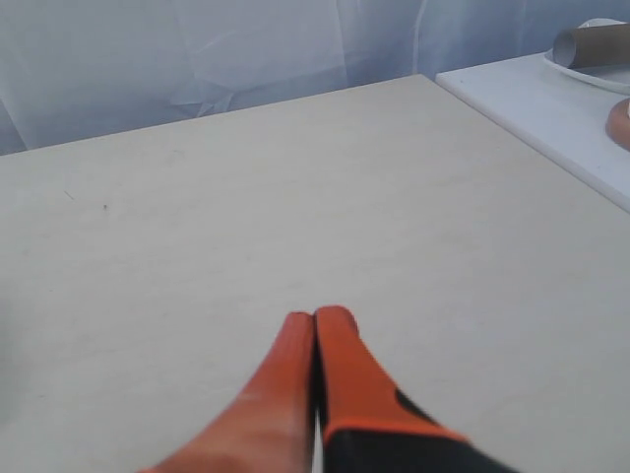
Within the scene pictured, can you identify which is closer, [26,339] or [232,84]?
[26,339]

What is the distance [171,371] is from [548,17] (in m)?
0.724

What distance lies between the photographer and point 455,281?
36.1cm

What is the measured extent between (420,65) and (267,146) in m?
0.305

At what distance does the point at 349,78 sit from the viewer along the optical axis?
0.711 meters

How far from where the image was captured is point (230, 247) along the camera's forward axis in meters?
0.416

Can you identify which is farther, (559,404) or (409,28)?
(409,28)

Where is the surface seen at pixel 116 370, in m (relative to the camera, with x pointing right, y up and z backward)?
(-0.130, -0.102, -0.324)

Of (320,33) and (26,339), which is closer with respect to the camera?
(26,339)

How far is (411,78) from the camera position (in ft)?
2.256

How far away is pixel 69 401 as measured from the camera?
1.010ft

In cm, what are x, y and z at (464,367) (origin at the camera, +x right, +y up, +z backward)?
(9.3, -9.4, -30.2)

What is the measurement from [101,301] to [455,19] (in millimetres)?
597

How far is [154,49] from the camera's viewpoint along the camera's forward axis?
2.086ft

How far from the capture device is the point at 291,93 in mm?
705

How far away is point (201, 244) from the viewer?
16.67 inches

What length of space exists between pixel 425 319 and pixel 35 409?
0.257 meters

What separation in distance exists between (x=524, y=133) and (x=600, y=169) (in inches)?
3.74

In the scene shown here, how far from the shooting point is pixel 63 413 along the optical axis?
302 mm

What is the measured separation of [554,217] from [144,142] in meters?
0.460

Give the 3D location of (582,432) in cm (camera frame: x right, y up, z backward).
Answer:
(14.4, -11.6, -26.3)

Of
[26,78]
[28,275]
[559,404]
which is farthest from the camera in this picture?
[26,78]

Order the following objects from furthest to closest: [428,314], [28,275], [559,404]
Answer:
[28,275] > [428,314] > [559,404]
